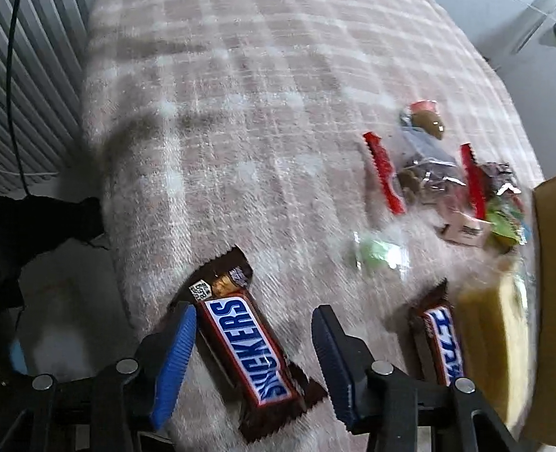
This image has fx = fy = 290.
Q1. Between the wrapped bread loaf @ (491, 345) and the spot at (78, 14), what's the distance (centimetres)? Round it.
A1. 76 cm.

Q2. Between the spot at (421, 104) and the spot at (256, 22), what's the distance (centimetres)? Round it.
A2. 14 cm.

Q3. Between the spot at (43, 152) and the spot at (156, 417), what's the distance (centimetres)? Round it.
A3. 97 cm.

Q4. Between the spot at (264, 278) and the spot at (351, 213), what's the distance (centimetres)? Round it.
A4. 6 cm.

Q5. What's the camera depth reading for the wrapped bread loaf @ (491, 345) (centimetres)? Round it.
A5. 12 cm.

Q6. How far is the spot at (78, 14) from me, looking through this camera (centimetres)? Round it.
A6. 37 cm.

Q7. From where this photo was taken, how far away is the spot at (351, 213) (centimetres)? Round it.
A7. 16 cm.

